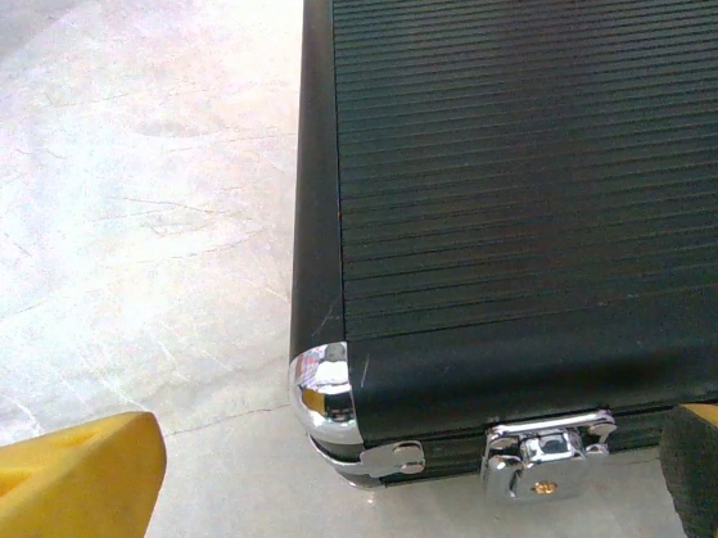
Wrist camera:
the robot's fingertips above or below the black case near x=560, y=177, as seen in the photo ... below
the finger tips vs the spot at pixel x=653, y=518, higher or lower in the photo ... higher
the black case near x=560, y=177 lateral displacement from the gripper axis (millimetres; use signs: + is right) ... 36
